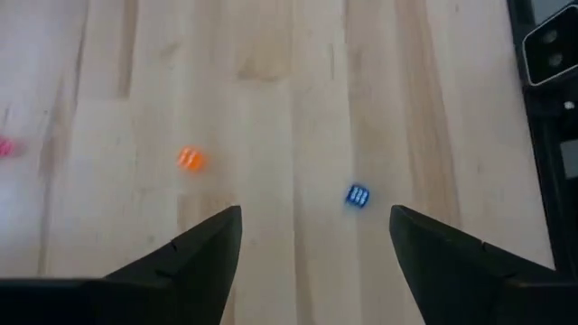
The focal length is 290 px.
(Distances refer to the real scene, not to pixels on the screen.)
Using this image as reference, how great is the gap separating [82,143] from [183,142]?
0.08 m

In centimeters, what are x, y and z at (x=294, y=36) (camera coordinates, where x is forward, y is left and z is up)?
(24.8, -0.3, 11.0)

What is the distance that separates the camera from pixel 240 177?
22.6 centimetres

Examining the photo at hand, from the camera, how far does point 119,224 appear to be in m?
0.22

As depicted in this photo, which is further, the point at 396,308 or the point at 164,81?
the point at 164,81

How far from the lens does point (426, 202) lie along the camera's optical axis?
0.728 ft

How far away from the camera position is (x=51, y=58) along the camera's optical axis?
24.5cm

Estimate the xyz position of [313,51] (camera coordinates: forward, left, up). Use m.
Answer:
(0.246, -0.019, 0.095)

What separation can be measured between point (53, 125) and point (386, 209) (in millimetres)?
272

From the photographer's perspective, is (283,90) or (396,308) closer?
(396,308)

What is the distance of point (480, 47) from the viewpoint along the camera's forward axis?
0.25 m

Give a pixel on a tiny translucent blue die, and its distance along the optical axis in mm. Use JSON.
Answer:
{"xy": [358, 196], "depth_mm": 218}

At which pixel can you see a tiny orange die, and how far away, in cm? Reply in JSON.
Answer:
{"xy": [191, 160], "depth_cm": 22.5}

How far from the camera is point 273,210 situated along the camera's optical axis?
0.22 metres

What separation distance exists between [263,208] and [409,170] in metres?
0.12

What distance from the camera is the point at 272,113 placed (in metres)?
0.23

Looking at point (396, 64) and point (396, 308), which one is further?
point (396, 64)

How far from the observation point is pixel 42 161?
0.748ft

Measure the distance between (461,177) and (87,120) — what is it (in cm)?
30.0
